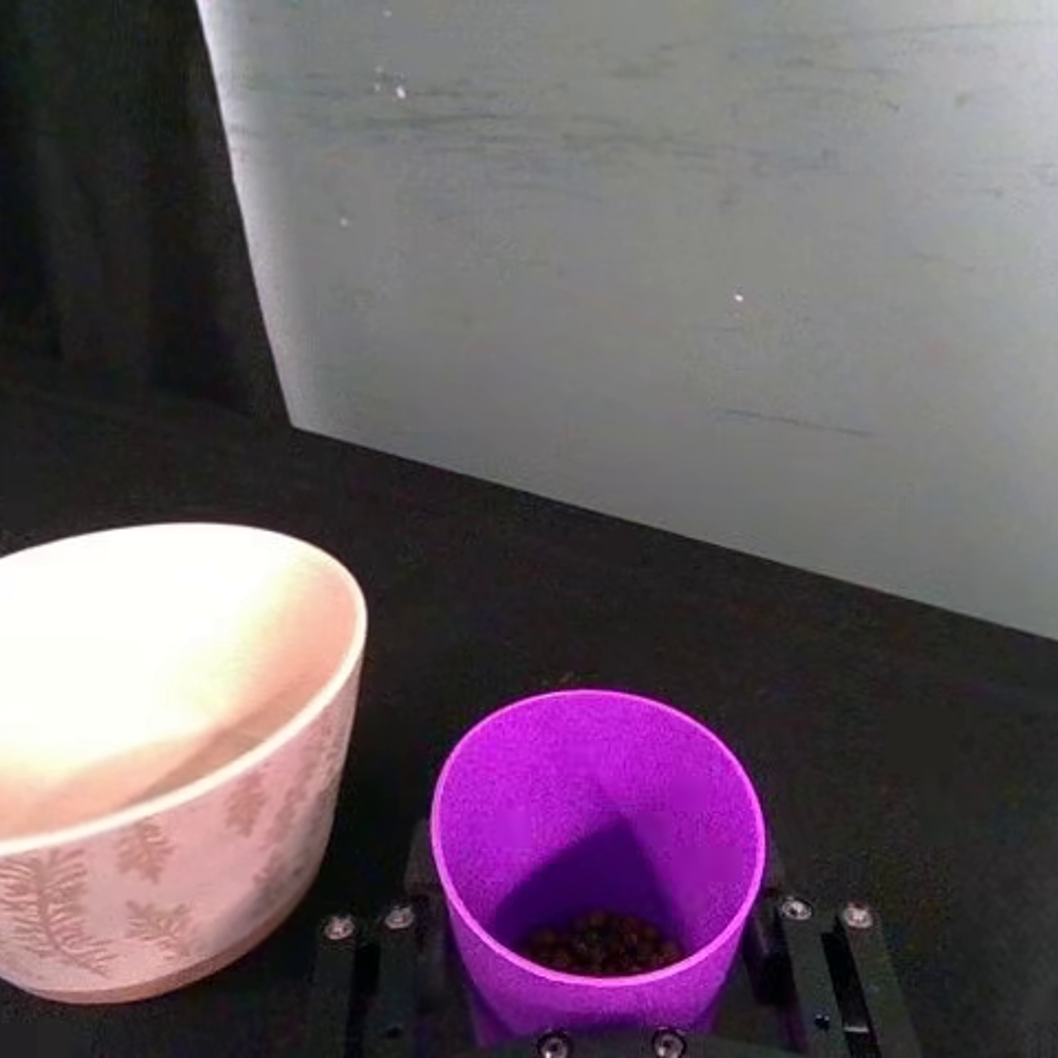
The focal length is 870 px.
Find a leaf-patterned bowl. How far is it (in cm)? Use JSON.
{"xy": [91, 728], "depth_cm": 27.0}
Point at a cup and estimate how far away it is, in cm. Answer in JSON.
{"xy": [600, 849], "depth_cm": 16.7}
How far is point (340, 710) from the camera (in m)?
0.208
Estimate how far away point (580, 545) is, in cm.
40.5
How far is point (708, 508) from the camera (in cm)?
75.0
